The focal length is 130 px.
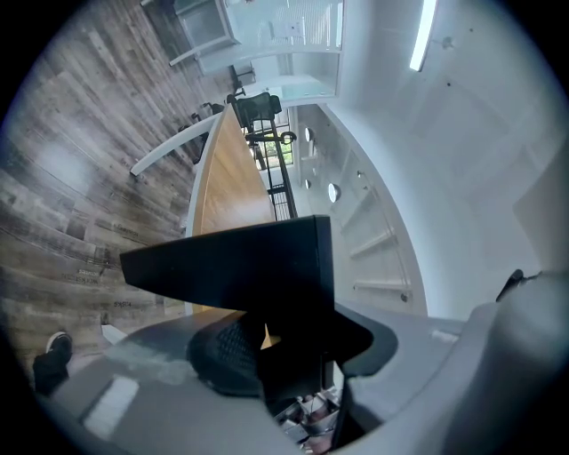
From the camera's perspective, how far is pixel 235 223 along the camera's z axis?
0.389 metres

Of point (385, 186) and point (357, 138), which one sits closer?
point (385, 186)

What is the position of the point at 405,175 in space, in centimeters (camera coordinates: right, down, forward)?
(167.9, -79.0, 146.8)

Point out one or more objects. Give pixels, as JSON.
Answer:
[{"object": "black slab", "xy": [239, 262]}]

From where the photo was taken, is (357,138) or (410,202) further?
(357,138)

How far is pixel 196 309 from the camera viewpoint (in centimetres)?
17.5

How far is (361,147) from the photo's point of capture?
5.444ft

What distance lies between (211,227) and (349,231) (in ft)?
19.936

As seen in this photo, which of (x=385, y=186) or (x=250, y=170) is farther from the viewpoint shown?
(x=385, y=186)

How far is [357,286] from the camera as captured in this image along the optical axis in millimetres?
5268

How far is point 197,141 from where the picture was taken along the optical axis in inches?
48.80

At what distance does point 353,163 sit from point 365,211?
164.3 centimetres

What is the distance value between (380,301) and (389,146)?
473.5cm

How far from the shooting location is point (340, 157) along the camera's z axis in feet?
14.989

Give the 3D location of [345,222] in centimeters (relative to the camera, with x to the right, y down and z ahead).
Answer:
(257.2, -36.7, 572.2)

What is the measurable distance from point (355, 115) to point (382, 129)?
62.8cm

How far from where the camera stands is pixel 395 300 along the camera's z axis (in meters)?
3.111

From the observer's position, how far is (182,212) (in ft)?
3.268
